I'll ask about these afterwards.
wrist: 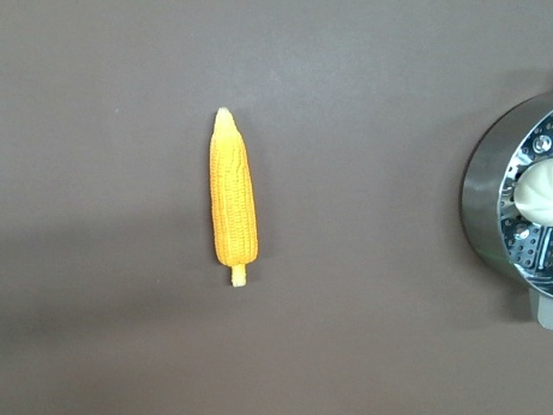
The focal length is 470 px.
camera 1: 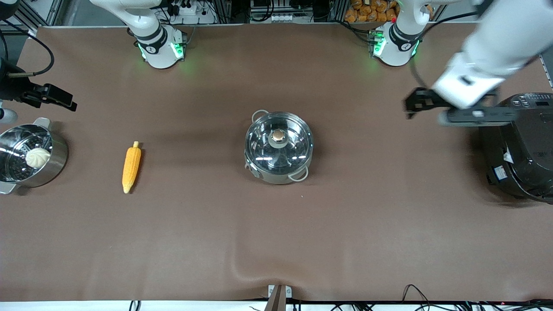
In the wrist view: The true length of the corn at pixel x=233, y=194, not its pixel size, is 8 inches.
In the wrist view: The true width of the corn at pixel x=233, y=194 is 2 inches.
